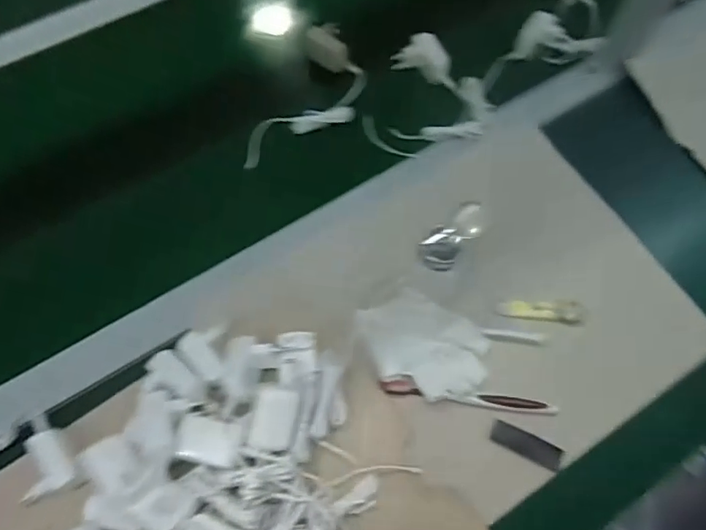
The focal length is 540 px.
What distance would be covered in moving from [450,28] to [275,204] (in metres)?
0.406

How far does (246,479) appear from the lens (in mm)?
452

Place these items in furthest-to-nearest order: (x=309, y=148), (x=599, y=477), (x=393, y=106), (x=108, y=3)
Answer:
1. (x=393, y=106)
2. (x=108, y=3)
3. (x=309, y=148)
4. (x=599, y=477)

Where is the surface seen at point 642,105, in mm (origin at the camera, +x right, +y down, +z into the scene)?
(375, -207, 693)

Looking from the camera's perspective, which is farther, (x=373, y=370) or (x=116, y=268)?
(x=116, y=268)

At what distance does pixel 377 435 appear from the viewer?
542 mm

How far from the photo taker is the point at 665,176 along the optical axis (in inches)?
27.09

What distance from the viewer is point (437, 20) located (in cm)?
84.6

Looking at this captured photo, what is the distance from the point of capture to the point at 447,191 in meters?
0.710

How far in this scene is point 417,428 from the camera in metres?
0.636

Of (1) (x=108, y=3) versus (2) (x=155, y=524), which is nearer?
(2) (x=155, y=524)

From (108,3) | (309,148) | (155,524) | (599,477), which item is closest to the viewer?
(155,524)

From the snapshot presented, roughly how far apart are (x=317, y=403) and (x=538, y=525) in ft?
0.802

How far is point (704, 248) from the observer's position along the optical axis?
2.156ft

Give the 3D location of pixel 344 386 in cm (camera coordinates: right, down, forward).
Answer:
(-0.9, 12.3, 54.8)

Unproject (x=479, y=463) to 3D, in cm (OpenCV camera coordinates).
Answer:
(14.7, 23.1, 62.4)

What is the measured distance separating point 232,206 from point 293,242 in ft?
0.297

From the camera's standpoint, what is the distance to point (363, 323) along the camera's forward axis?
0.573 metres

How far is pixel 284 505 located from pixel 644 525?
73.7 cm

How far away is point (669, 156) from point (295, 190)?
486 mm

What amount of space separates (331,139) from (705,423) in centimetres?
54.2

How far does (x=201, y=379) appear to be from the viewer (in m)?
0.541

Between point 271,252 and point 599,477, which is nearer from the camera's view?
point 599,477
